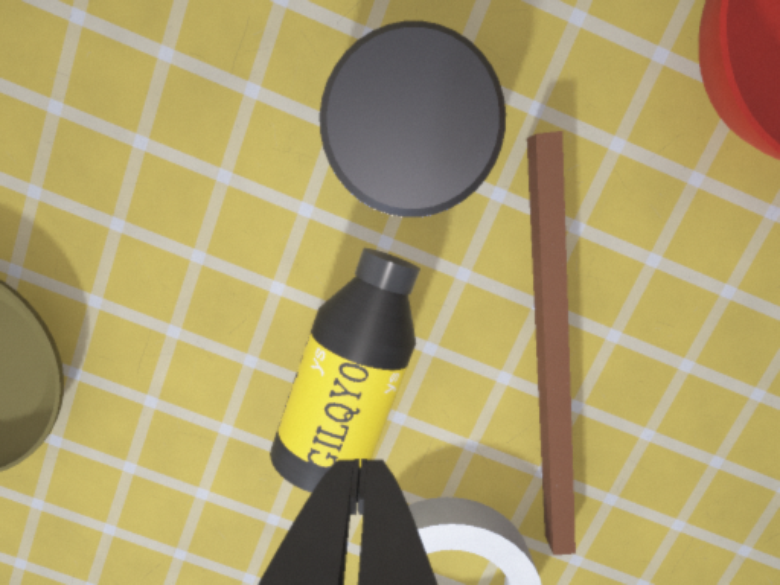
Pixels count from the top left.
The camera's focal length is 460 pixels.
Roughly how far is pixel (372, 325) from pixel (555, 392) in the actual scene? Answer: 11.3 cm
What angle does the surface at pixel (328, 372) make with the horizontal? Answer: 24 degrees
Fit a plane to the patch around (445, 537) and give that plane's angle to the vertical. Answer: 90 degrees
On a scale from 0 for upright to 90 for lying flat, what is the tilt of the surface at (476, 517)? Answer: 0 degrees
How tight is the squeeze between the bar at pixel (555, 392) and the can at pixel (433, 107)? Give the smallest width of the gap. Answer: 1.8 cm
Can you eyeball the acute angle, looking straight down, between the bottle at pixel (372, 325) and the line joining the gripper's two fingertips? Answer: 70 degrees
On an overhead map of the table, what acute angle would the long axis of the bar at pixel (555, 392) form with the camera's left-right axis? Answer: 84 degrees
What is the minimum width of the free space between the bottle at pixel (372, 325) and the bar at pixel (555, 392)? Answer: 6.3 cm
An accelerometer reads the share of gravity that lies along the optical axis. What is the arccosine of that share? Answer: 11 degrees
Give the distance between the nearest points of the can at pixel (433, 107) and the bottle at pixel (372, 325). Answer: 2.0 cm
